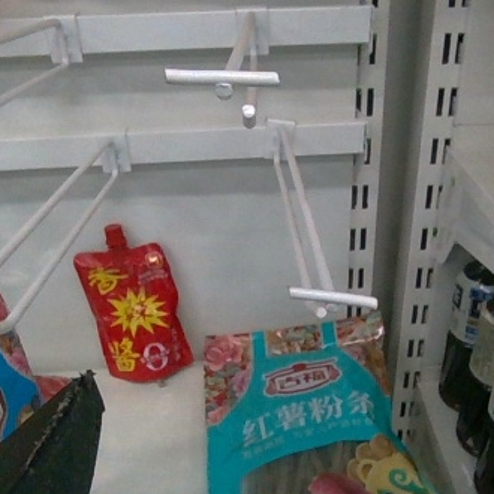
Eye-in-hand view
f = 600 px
1. To get the snack bag seen at 322,493 straight ahead of the gripper, up or down in its camera view?
Camera frame says down.
2. Distance the end effector must still advance to come level with the snack bag seen at 322,493?
About 24 centimetres, forward only.
